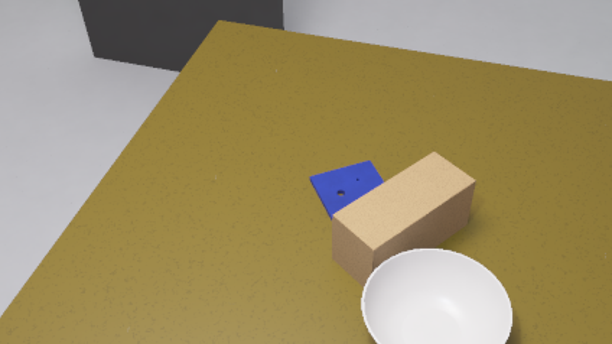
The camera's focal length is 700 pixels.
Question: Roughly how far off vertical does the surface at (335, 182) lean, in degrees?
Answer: 89

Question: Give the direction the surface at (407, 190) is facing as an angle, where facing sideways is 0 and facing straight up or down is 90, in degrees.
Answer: 90

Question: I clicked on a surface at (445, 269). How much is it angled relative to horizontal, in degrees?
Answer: 60

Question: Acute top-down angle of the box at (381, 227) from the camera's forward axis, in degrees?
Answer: 52

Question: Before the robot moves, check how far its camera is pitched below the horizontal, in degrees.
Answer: 44

